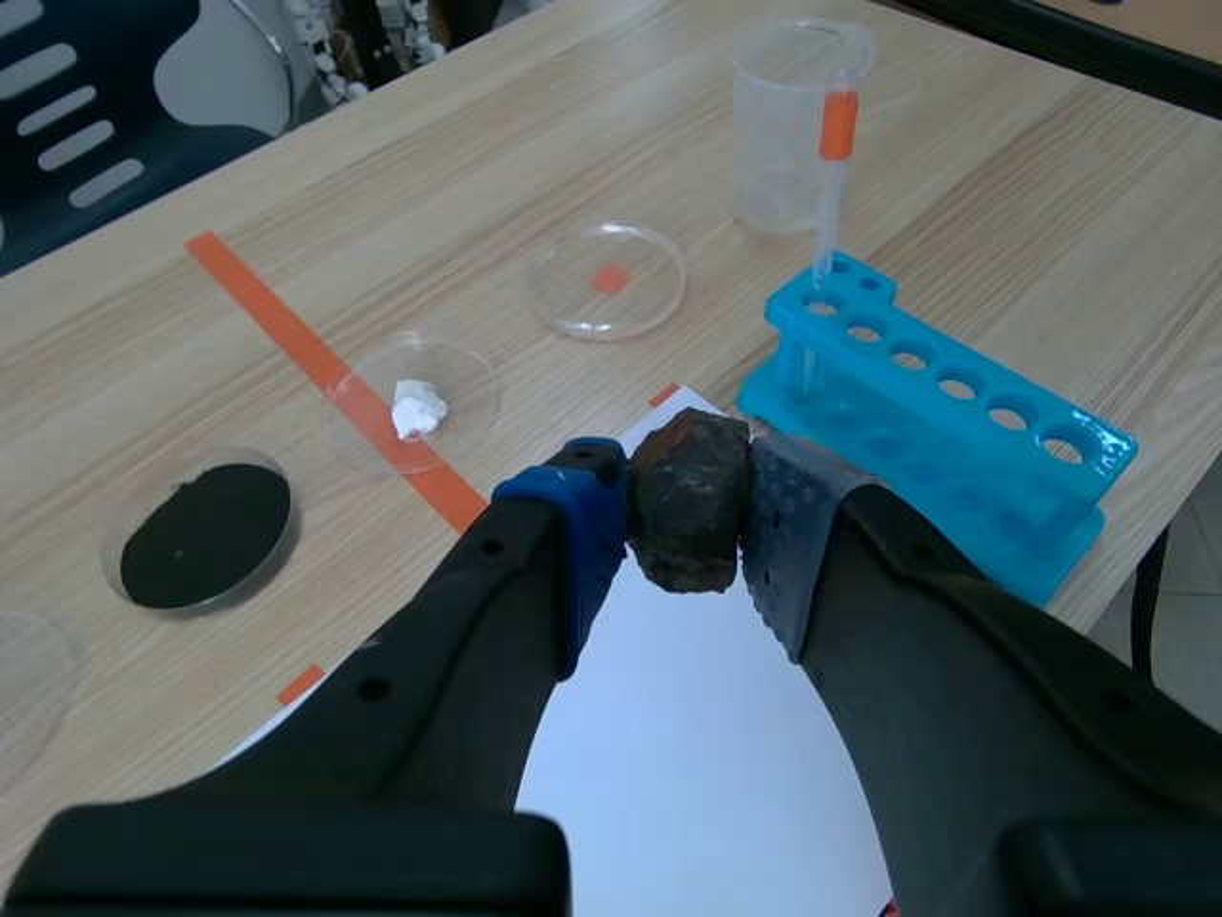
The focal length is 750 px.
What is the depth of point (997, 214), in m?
0.457
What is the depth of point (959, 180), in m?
0.478
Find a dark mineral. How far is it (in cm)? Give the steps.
Position in the image: (688, 505)
Endpoints: (690, 407), (690, 593)
Apparent span = 593 − 407 = 186 px
Actual span ≈ 3.5 cm
Depth = focal length × actual span / apparent span = 750 × 3.5 / 186 = 14.1 cm
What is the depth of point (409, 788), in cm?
7.0
